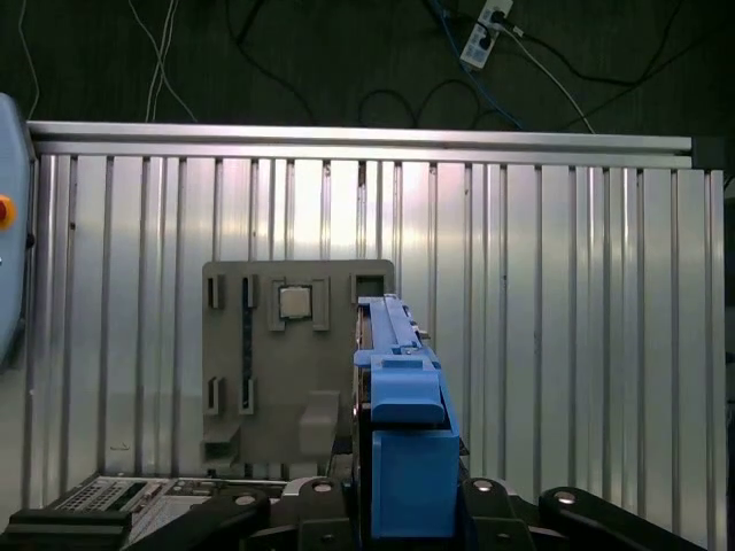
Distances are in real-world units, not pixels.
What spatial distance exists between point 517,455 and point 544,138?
35.9cm

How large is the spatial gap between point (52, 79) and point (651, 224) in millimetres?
1598

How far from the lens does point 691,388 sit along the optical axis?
0.515 m

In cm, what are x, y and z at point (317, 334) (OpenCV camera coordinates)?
(-5.1, 5.8, 49.5)

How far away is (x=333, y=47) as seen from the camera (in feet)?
4.458

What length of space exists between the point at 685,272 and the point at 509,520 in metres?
0.547

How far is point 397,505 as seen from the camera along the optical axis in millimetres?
108

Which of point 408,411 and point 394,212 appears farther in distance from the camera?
point 394,212

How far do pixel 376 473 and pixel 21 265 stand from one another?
508 millimetres

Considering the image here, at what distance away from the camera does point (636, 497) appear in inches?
20.00

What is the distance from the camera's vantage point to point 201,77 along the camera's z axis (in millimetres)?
1349

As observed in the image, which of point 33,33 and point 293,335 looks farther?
point 33,33

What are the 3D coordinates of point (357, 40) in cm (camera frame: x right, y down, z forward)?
(-2.1, -72.2, 136.1)

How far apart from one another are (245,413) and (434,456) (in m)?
0.422

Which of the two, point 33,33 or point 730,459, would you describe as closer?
point 730,459

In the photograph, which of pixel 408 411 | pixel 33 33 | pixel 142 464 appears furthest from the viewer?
pixel 33 33

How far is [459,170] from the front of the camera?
0.516 meters

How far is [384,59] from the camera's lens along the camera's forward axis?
136.3 centimetres

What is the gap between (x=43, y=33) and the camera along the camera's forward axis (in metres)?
1.346

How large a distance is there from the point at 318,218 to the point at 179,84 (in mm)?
1104

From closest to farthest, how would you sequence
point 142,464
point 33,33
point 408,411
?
point 408,411
point 142,464
point 33,33

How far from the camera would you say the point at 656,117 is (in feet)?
4.596

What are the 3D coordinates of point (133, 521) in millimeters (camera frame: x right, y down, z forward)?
(-199, 207, 387)
